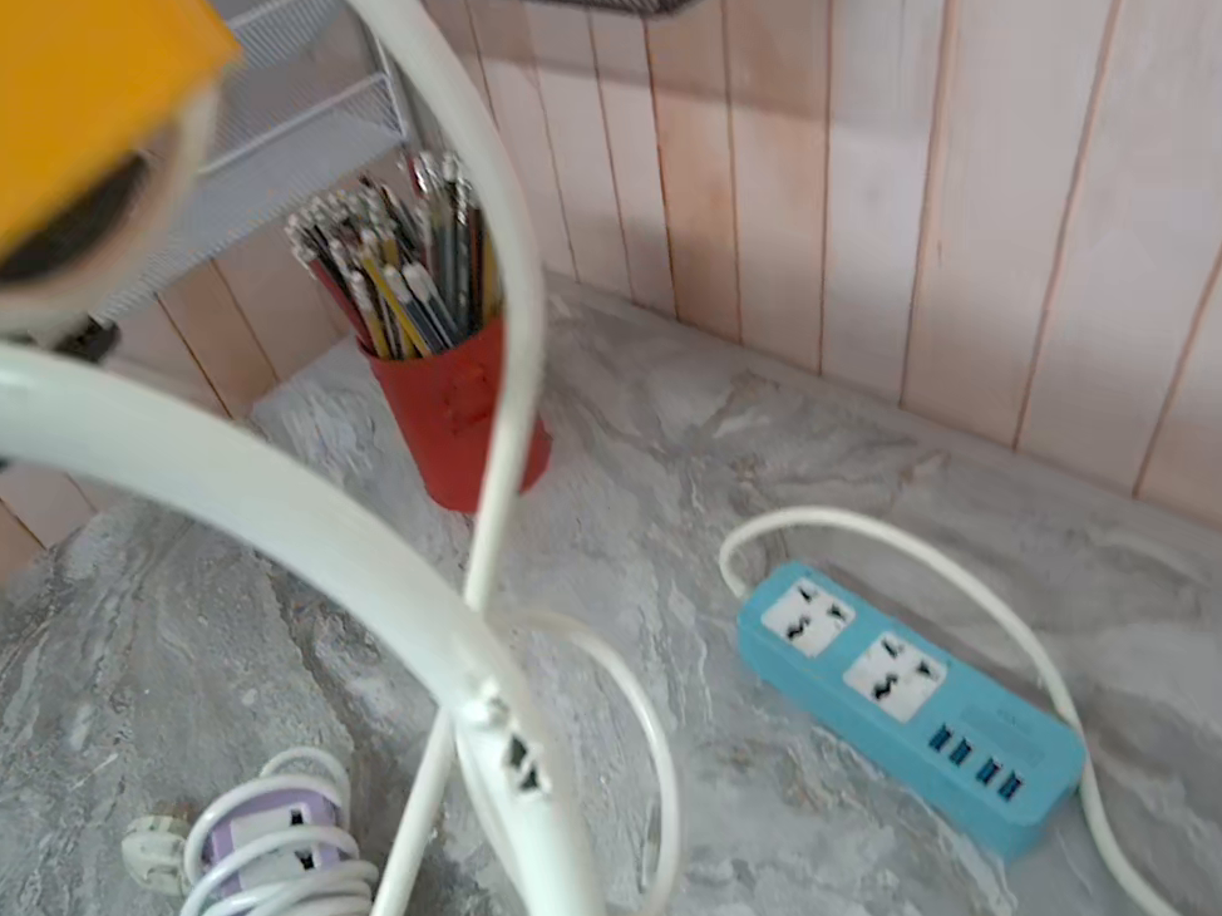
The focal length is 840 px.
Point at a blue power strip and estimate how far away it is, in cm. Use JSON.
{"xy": [971, 745], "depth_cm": 35.5}
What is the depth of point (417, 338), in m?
0.469
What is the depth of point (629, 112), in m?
0.603
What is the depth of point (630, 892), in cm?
38.1
